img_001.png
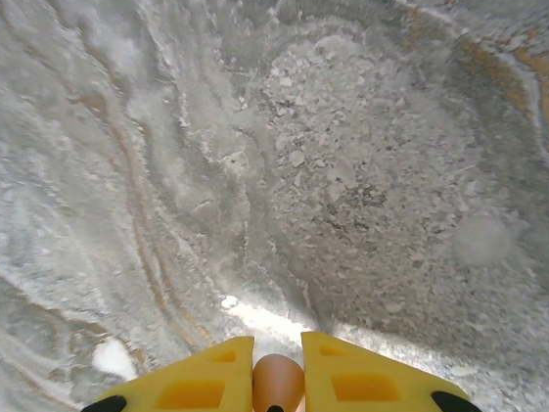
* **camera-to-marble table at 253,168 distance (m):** 0.103
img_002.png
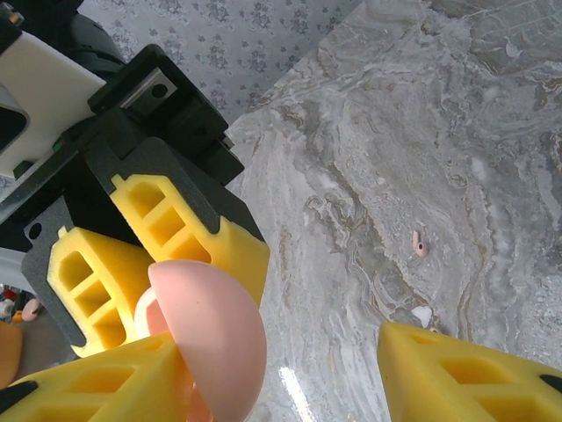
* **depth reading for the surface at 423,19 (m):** 0.553
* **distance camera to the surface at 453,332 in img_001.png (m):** 0.094
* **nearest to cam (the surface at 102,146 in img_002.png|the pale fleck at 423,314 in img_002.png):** surface at 102,146 in img_002.png
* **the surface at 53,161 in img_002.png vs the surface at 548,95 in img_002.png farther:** surface at 548,95 in img_002.png
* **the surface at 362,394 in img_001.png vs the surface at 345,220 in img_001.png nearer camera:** surface at 362,394 in img_001.png
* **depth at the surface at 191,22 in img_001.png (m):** 0.100
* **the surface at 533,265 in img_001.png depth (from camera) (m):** 0.085
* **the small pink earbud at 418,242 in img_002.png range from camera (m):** 0.381
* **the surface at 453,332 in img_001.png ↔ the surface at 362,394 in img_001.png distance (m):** 0.036
